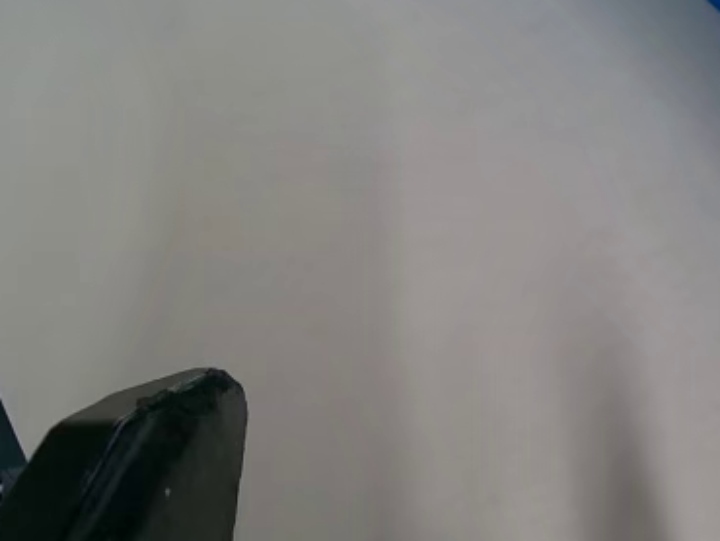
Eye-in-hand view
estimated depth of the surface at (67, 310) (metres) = 0.194
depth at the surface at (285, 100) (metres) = 0.221
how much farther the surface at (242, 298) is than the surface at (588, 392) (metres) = 0.027
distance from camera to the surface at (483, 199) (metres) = 0.194
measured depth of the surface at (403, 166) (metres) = 0.203
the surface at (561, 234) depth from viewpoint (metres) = 0.184
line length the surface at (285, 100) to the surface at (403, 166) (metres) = 0.042
